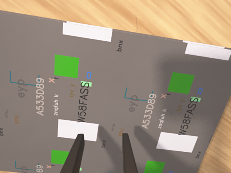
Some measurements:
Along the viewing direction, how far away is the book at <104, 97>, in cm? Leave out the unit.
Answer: 16.1
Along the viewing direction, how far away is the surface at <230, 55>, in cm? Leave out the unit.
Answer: 14.8
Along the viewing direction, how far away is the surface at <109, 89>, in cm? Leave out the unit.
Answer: 15.8
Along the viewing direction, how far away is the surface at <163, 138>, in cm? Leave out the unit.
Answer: 17.8
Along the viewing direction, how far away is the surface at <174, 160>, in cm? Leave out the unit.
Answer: 18.9
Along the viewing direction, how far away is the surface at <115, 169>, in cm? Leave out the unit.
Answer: 19.3
